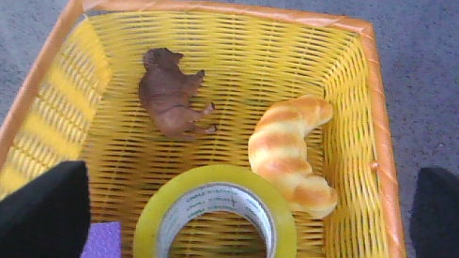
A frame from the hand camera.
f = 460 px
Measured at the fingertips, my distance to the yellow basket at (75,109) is 32.7 cm.
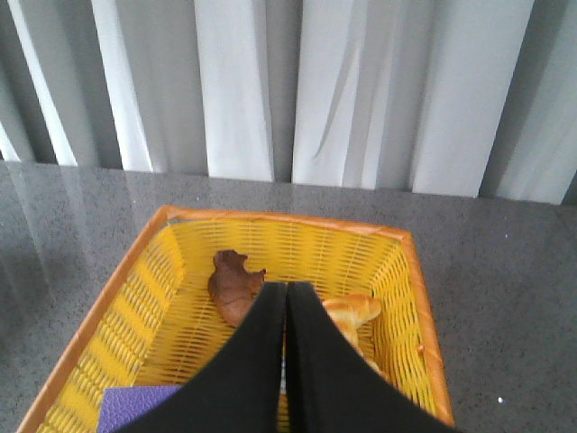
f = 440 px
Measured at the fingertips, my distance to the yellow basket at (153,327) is 35.4 cm.
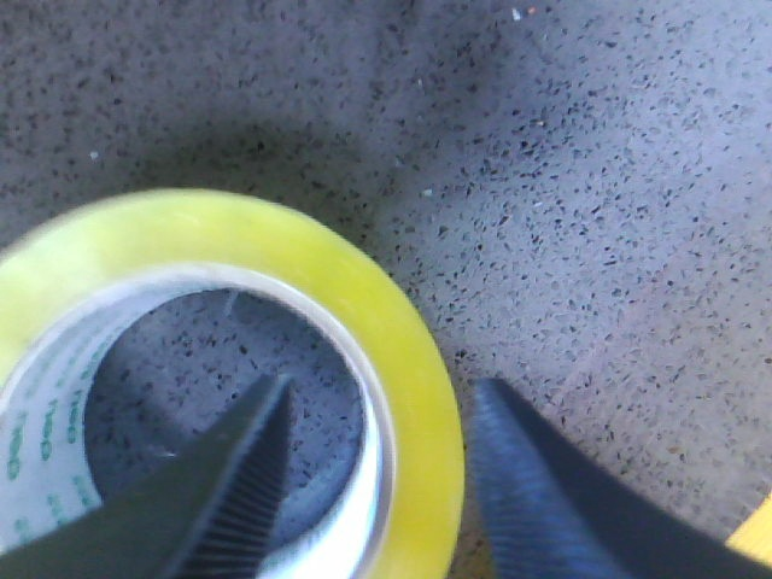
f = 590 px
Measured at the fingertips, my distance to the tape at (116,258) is 6.3 cm.
